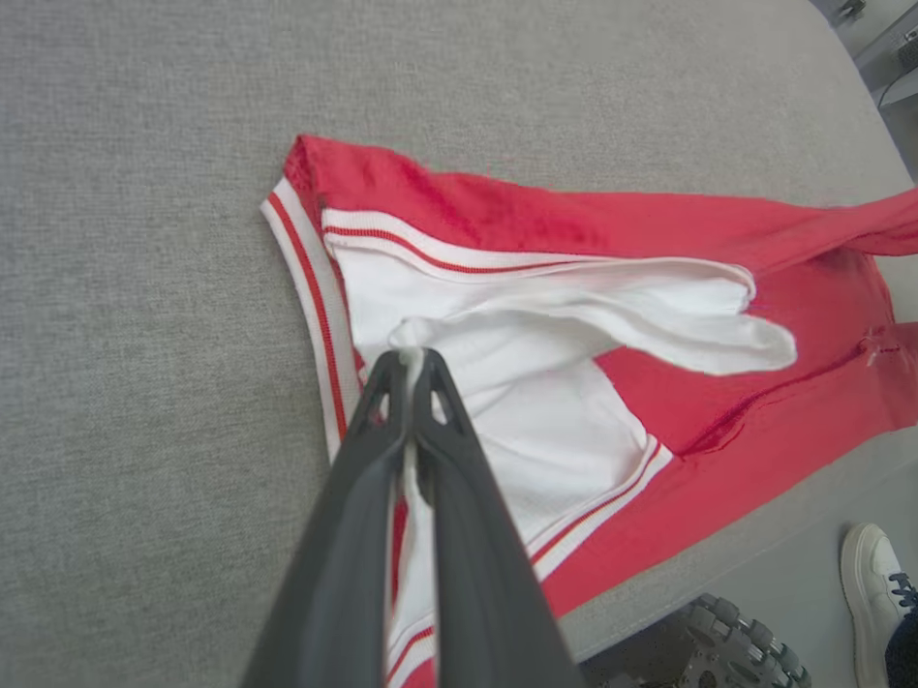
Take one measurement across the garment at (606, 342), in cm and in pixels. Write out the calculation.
Physical size ~ 19.6 cm
Opposite edges: (585, 600), (619, 193)
Apparent size = sqrt((619 - 585)**2 + (600 - 193)**2) = 408 px
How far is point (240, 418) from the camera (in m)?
0.164
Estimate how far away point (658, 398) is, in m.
0.235
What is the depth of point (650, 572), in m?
0.226
